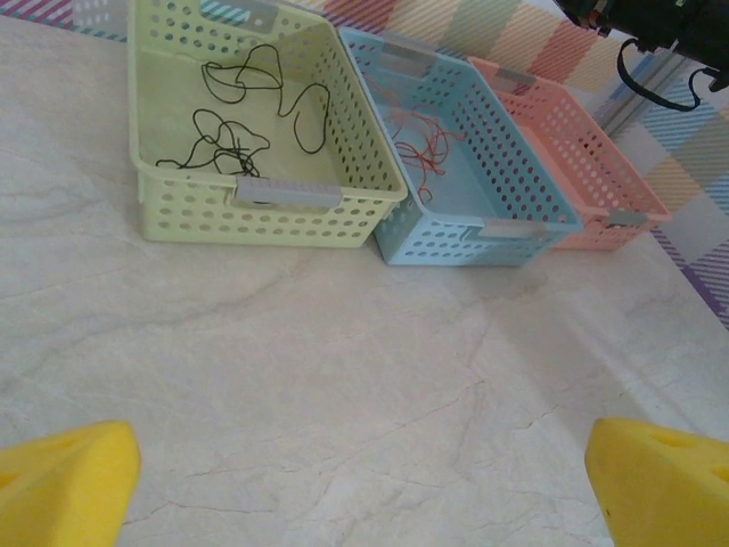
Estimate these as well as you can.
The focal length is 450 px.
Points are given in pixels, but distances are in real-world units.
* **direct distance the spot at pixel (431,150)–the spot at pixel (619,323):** 31.1 centimetres
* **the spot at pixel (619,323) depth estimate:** 52.9 centimetres
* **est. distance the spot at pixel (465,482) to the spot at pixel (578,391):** 17.5 centimetres
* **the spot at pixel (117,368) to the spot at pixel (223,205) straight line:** 12.9 centimetres
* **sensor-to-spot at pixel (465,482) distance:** 32.8 centimetres
